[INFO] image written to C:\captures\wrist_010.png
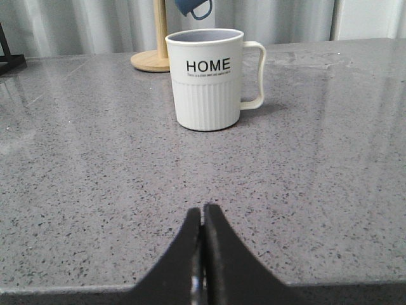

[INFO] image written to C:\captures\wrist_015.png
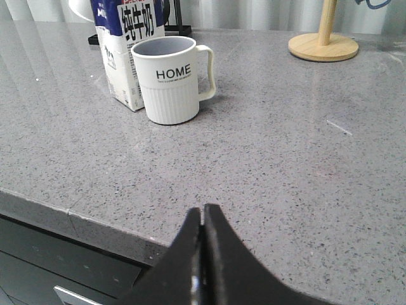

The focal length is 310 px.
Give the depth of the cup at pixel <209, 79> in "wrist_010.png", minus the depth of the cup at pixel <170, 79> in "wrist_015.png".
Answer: -6.3 centimeters.
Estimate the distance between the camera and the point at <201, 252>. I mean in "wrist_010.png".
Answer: 8.7 centimeters.
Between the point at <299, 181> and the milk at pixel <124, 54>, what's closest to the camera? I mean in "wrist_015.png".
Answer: The point at <299, 181>.
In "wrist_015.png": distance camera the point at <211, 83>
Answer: 45.4 centimeters.
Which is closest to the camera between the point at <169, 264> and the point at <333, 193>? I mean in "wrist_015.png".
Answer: The point at <169, 264>.
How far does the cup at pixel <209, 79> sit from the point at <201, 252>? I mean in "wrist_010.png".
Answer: 25.1 centimeters.
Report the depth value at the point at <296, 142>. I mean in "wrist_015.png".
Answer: 37.2 centimeters.
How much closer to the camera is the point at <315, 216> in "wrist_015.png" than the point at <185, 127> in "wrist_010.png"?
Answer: 8.5 centimeters.
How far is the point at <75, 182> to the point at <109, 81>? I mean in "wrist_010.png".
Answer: 30.0 centimeters.
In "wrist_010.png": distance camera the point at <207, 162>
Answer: 29.5 centimeters.
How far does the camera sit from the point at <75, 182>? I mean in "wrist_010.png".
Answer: 27.6 centimeters.
